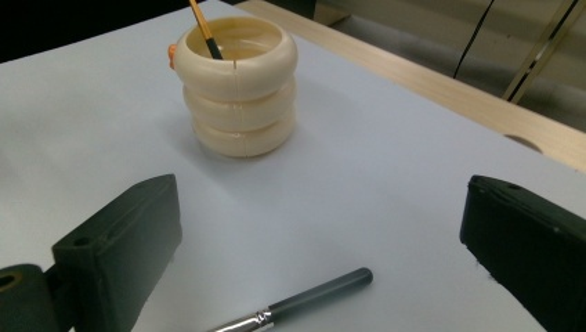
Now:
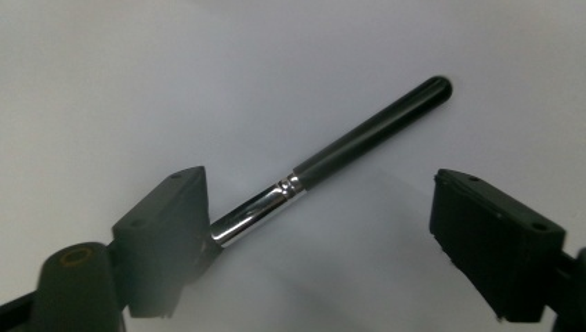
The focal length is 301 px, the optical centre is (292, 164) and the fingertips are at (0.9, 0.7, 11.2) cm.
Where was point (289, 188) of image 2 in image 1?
[263, 319]
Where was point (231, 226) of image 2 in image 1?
out of view
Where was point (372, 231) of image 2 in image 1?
out of view
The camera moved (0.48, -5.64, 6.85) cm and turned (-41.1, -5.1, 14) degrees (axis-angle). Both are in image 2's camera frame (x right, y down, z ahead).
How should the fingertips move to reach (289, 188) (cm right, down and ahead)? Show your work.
Same point in image 1: (263, 319)
Lens distortion: small
Without the rotation = (263, 319) rotated by (41.1, 5.1, -14) degrees = (301, 91)
Disparity in y = 91 − 188 = -97 px
Pixels from centre = 91 − 164 = -73 px
Depth = (focal length × move down − pixels from centre × move ahead) / disparity = (301 × (-5.64) − (-73) × 6.85) / (-97) = (-1697.64 − (-500.05)) / (-97) = -1197.59 / (-97) = 12.3 cm
Right of the camera = (x − centre x) × depth / focal length = (289 − 292) × 12.3 / 301 = -0.1 cm
Down from the camera = (y − centre y) × depth / focal length = (188 − 164) × 12.3 / 301 = 1.0 cm
Offset = (right, down, depth) − fingertips = (-0.1, 1.0, 12.3) − (0.9, 0.7, 11.2) = (-1.0, 0.3, 1.1) cm
Is that point where the fingertips would close? maybe
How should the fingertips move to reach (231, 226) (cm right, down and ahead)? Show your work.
Same point in image 1: out of view, so can't triangulate
Depth ≈ 13.2 cm
Right of the camera = (x − centre x) × depth / focal length = (231 − 292) × 13.2 / 301 = -2.7 cm
Down from the camera = (y − centre y) × depth / focal length = (226 − 164) × 13.2 / 301 = 2.7 cm
Offset = (right, down, depth) − fingertips = (-2.7, 2.7, 13.2) − (0.9, 0.7, 11.2) = (-3.6, 2.0, 2.0) cm
Is that point where the fingertips would close? no
